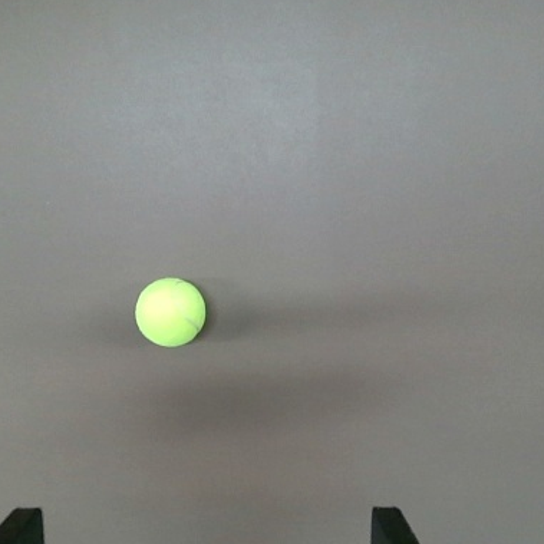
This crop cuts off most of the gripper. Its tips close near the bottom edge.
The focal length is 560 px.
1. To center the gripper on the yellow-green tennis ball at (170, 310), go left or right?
Left
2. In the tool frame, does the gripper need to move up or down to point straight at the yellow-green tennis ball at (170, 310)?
Up
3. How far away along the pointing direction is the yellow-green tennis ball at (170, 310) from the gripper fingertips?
34.4 centimetres
